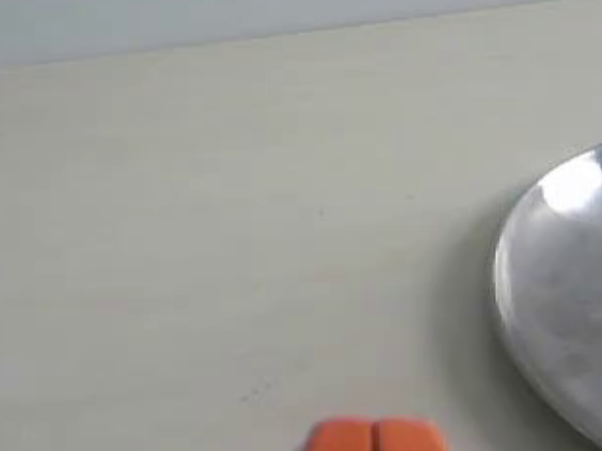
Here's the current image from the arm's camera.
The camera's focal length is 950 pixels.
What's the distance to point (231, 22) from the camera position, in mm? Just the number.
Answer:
646
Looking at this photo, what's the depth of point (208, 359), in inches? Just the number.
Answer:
15.4
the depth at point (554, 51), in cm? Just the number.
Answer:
58.9
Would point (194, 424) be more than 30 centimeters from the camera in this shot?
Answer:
Yes.
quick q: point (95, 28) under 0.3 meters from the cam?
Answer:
No.
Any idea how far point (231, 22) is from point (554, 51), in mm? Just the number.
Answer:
214
